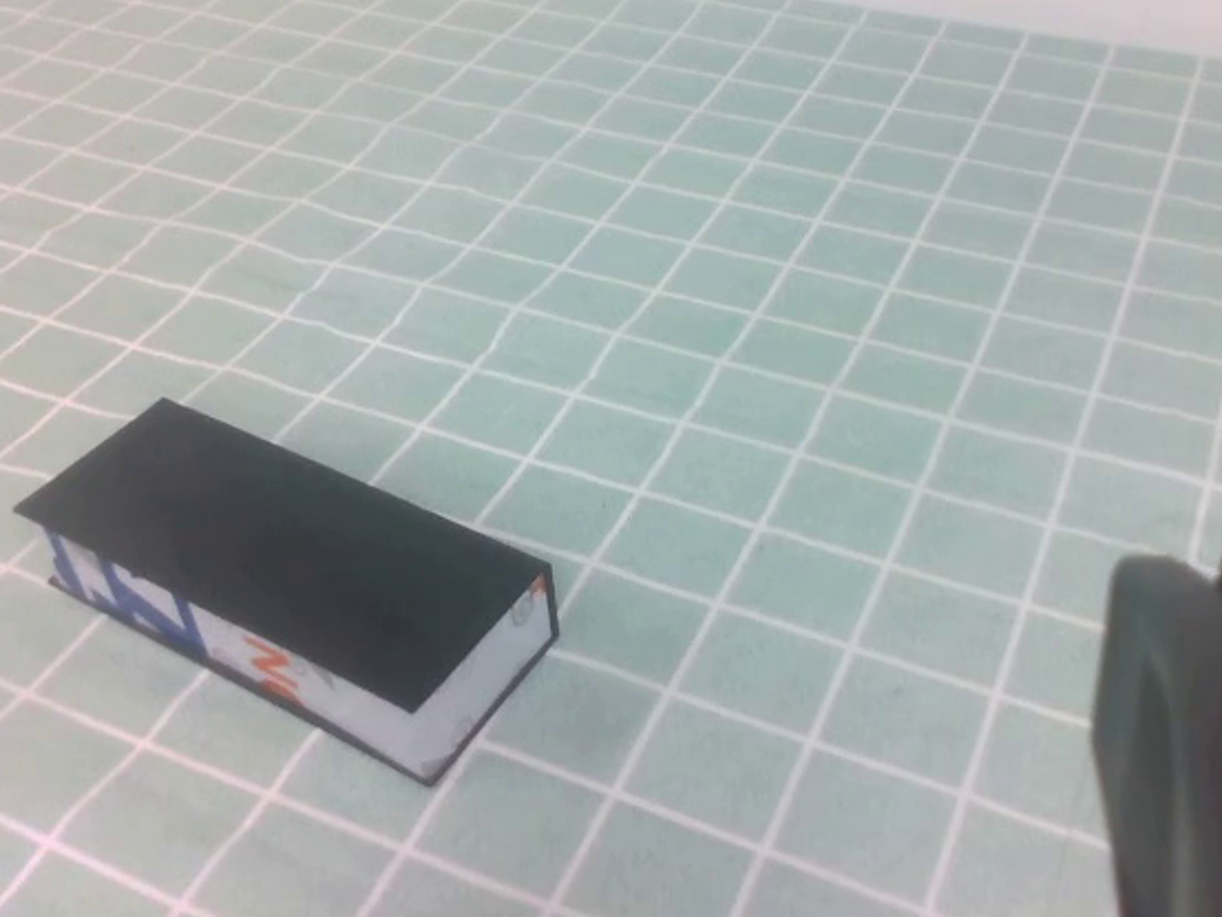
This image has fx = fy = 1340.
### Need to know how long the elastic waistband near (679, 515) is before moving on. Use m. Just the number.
No elastic waistband in view.

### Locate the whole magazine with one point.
Not visible.

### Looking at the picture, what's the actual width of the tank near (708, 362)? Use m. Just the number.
Not in frame.

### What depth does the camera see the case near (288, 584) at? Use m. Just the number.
0.416

